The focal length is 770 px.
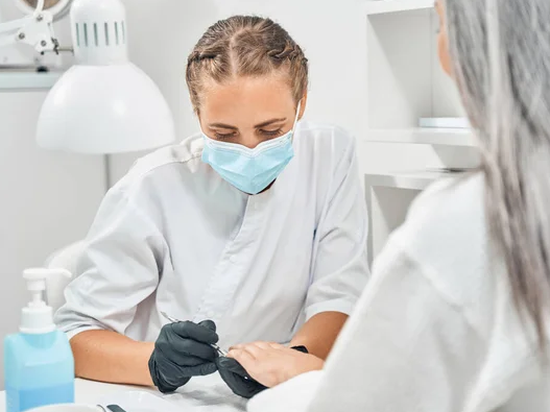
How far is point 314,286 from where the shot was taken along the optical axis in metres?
1.45

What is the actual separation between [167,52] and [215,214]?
3.42 feet

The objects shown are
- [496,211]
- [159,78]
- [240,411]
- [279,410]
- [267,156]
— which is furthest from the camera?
[159,78]

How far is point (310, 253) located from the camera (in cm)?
149

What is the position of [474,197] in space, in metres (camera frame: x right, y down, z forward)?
(0.17, -0.01, 0.65)

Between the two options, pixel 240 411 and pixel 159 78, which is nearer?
pixel 240 411

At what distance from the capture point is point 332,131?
5.14 feet

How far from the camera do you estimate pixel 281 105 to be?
136 centimetres

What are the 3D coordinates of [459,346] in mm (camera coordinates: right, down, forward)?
(155, 118, 647)

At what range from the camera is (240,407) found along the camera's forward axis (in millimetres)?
1131

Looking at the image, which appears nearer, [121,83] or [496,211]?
[496,211]

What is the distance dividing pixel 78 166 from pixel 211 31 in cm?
122

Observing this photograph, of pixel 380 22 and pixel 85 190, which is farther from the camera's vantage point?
pixel 85 190

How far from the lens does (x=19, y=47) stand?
240 cm

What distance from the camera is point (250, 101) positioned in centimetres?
131

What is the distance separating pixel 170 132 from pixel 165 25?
23.7 inches

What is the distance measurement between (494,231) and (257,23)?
0.89 m

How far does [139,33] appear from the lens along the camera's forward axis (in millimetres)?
2471

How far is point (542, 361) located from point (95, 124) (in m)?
1.30

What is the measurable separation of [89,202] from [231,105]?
1343 millimetres

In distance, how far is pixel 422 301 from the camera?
651mm

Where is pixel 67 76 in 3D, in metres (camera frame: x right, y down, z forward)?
(-0.49, -0.30, 1.81)

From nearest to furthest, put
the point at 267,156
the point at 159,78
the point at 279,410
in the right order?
the point at 279,410
the point at 267,156
the point at 159,78
